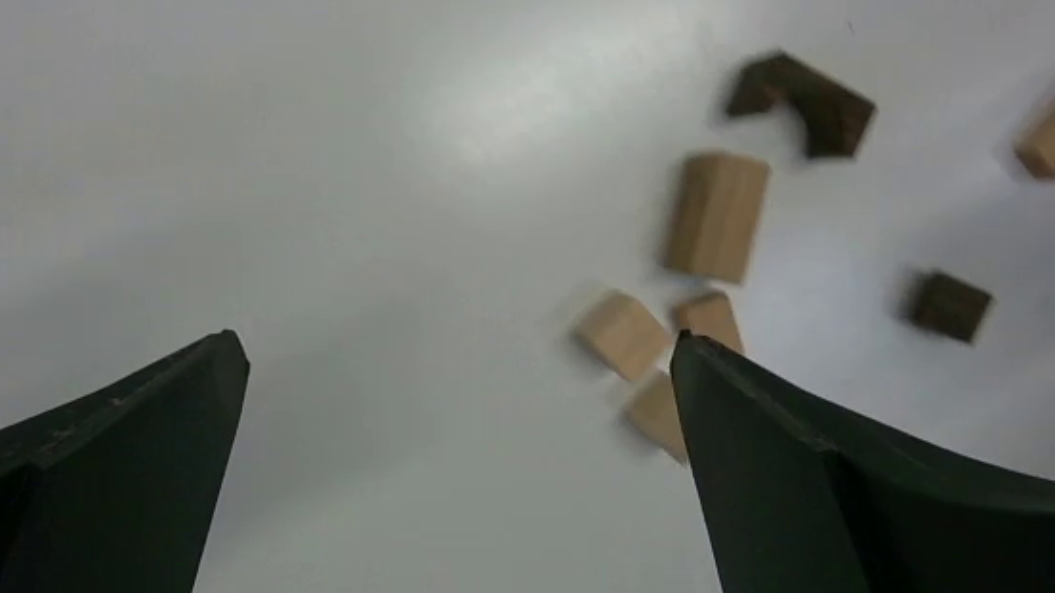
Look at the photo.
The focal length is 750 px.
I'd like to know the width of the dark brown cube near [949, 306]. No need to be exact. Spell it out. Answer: Four centimetres.
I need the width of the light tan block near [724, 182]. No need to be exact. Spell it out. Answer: Four centimetres.
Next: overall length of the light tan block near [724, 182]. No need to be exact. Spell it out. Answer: Six centimetres.
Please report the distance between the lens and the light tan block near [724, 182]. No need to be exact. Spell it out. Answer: Thirty-five centimetres.
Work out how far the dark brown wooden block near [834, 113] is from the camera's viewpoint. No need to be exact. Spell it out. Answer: Thirty-six centimetres.
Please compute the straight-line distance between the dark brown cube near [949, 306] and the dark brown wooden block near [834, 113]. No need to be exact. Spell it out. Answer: Twelve centimetres.
